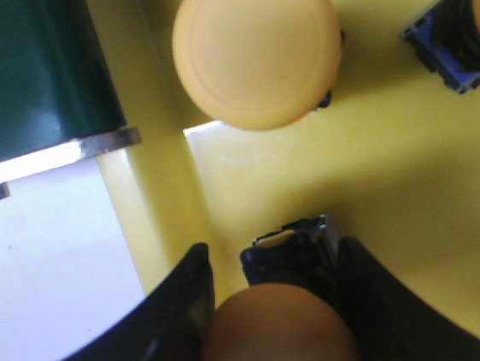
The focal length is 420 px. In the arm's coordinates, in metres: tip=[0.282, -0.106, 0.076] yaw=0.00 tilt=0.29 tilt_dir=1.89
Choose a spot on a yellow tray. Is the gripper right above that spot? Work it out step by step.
Yellow tray: pixel (425, 171)
Spot straight below the gripper: (281, 275)
Error right in the image ≈ 0.055 m
Error up in the image ≈ 0.021 m
Image right, in the arm's axes = (cos(yaw), sin(yaw)) = (cos(0.00), sin(0.00)) = (1.000, 0.000)
Image up, in the arm's axes = (-sin(yaw), cos(yaw)) = (0.000, 1.000)
Move = error right * image right + error up * image up = 0.055 * (1.000, 0.000) + 0.021 * (0.000, 1.000) = (0.055, 0.021) m
Target = tip + move = (0.282, -0.106) + (0.055, 0.021) = (0.337, -0.085) m
Length of the move = sqrt(0.055^2 + 0.021^2) = 0.059 m
Lined up (within 0.02 m)? 0.059 >= 0.02, so no
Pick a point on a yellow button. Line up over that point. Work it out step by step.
Yellow button: pixel (257, 47)
Spot straight below the gripper: (281, 275)
Error right in the image ≈ -0.002 m
Error up in the image ≈ 0.059 m
Image right, in the arm's axes = (cos(yaw), sin(yaw)) = (cos(0.00), sin(0.00)) = (1.000, 0.000)
Image up, in the arm's axes = (-sin(yaw), cos(yaw)) = (0.000, 1.000)
Move = error right * image right + error up * image up = -0.002 * (1.000, 0.000) + 0.059 * (0.000, 1.000) = (-0.002, 0.059) m
Target = tip + move = (0.282, -0.106) + (-0.002, 0.059) = (0.280, -0.047) m
Length of the move = sqrt((-0.002)^2 + 0.059^2) = 0.059 m
Lined up to begin with (within 0.02 m)? 0.059 >= 0.02, so no
